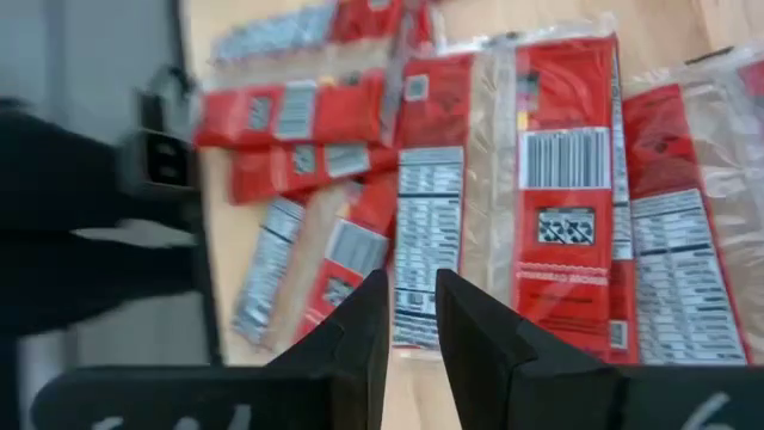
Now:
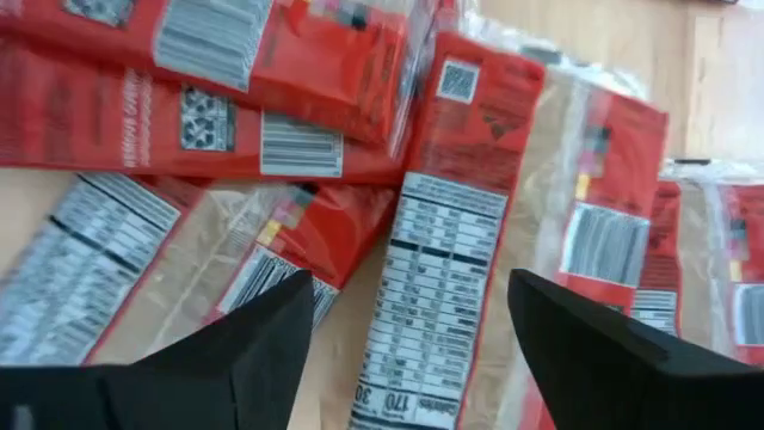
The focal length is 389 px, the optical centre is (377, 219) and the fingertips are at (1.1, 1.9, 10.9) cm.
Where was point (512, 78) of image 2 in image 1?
[449, 71]
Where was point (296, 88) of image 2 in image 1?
[330, 128]
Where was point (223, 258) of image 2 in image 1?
[325, 229]
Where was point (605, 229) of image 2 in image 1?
[555, 147]
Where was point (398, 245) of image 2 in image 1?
[401, 196]
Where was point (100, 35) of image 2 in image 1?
[259, 135]
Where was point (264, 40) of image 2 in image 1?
[314, 110]
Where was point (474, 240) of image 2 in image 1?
[447, 181]
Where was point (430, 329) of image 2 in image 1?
[427, 246]
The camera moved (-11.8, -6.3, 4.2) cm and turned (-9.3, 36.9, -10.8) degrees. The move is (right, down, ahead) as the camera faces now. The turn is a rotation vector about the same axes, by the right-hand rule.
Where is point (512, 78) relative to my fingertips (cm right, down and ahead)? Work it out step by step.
Same point in image 1: (449, 71)
Lens distortion: small
Corrected for the turn = (449, 71) rotated by (9.3, -36.9, 10.8) degrees = (220, -30)
Parallax in x = 220 - 512 = -292 px
Pixels from centre = 220 - 377 = -157 px
Depth = (focal length · move right - pixels from centre · move ahead) / parallax = (389 · (-11.8) - (-157) · 4.2) / (-292) = (-4590.2 - (-659.4)) / (-292) = -3930.8 / (-292) = 13.5 cm
Right of the camera = (x - centre x) · depth / focal length = (512 - 377) · 13.5 / 389 = 4.7 cm
Down from the camera = (y - centre y) · depth / focal length = (78 - 219) · 13.5 / 389 = -4.9 cm
From the fingertips = (right, down, depth) - fingertips = (4.7, -4.9, 13.5) - (1.1, 1.9, 10.9) = (3.6, -6.8, 2.6) cm
Would the fingertips close on that exact spot? no
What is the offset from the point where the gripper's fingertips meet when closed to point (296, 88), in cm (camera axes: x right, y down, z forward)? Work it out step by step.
Same point in image 1: (330, 128)
Lens distortion: small
Corrected for the turn = (330, 128) rotated by (9.3, -36.9, 10.8) degrees = (28, -34)
Parallax in x = 28 - 296 = -268 px
Pixels from centre = 28 - 377 = -349 px
Depth = (focal length · move right - pixels from centre · move ahead) / parallax = (389 · (-11.8) - (-349) · 4.2) / (-268) = (-4590.2 - (-1465.8)) / (-268) = -3124.4 / (-268) = 11.7 cm
Right of the camera = (x - centre x) · depth / focal length = (296 - 377) · 11.7 / 389 = -2.4 cm
Down from the camera = (y - centre y) · depth / focal length = (88 - 219) · 11.7 / 389 = -3.9 cm
From the fingertips = (right, down, depth) - fingertips = (-2.4, -3.9, 11.7) - (1.1, 1.9, 10.9) = (-3.5, -5.8, 0.8) cm
Would the fingertips close on that exact spot? no
